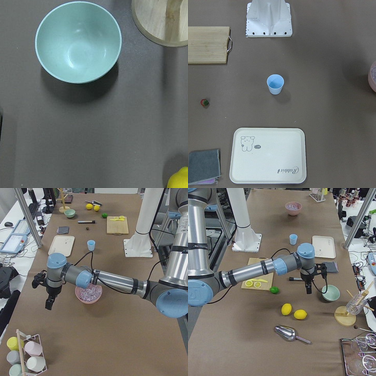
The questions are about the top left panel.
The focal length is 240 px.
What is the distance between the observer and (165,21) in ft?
1.346

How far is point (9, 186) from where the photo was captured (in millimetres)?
395

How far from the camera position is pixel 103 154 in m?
0.388

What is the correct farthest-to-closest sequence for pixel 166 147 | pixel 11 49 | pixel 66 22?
pixel 11 49, pixel 66 22, pixel 166 147

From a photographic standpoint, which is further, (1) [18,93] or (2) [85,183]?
(1) [18,93]

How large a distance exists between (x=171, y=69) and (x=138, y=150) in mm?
152

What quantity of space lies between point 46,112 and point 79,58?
0.350ft

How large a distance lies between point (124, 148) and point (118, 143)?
0.013 metres

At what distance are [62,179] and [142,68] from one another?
0.751ft

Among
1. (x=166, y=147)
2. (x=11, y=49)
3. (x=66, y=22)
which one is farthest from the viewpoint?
(x=11, y=49)

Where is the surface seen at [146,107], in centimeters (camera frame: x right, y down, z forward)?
(9.0, 2.2, 39.5)

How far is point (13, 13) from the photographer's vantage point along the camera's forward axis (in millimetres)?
456

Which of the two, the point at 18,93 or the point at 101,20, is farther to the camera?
the point at 18,93

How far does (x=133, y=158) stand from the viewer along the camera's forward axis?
0.382 meters

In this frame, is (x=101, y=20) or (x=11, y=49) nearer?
(x=101, y=20)

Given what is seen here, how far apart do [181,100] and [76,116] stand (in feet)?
0.593

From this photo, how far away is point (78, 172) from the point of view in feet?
1.271

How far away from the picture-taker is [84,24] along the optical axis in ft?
1.353

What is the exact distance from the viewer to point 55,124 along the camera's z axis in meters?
0.407

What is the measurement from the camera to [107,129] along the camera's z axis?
0.396 meters

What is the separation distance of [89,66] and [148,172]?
204 mm

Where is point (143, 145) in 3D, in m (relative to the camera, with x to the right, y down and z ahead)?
(0.082, 0.085, 0.384)

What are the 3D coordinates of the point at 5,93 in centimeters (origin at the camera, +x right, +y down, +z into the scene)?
(-15.2, -0.1, 42.7)
